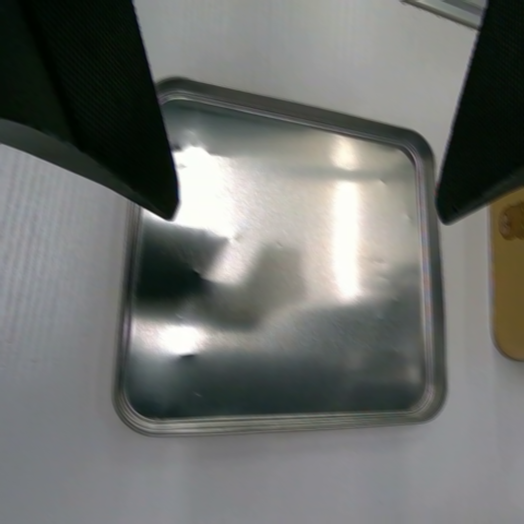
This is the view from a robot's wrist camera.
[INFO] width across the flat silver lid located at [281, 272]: 7.7 in
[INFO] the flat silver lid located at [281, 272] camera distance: 9.6 in
